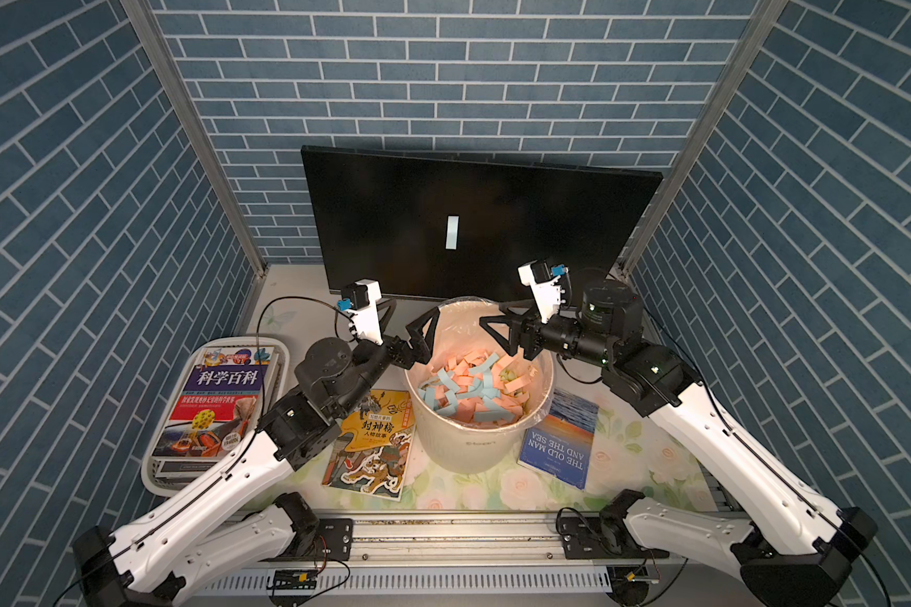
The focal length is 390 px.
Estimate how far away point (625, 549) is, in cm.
67.9
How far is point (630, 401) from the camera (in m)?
0.482
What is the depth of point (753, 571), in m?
0.430
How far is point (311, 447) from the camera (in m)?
0.486
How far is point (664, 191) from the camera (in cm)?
103.9
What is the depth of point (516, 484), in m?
0.820
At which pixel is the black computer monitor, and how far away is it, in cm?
(430, 226), 74.5 cm
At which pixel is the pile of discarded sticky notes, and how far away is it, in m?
(477, 388), 0.804 m
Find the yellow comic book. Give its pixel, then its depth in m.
(370, 456), 0.838 m
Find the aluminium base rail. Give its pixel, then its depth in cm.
(515, 549), 74.4 cm
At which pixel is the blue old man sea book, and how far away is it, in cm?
(558, 442), 86.2 cm
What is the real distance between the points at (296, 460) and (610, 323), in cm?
43.5
